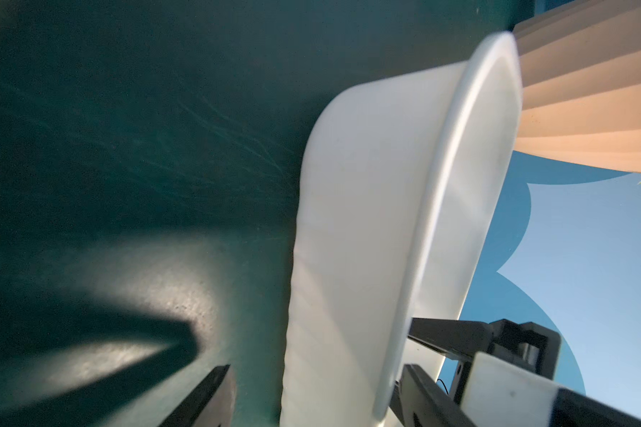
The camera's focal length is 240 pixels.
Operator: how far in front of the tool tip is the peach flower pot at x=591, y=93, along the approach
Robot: Roughly 0.221 m
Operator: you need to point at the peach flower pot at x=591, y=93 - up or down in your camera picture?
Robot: Up
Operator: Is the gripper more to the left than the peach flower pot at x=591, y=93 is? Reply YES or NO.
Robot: YES
